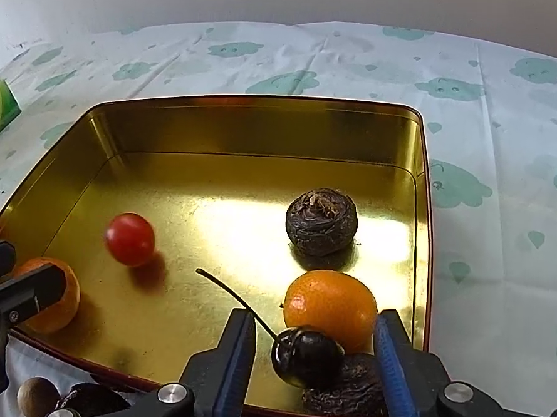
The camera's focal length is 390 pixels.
Is it the red tomato or the orange fruit at x=334, y=303 that's closer to the camera?
the orange fruit
From this vantage point, how far off is the dark wrinkled fruit at x=321, y=221? In inches, please.
7.6 inches
Check whether the width of the dark wrinkled fruit at x=321, y=221 is under 2 inches. True or false?
true
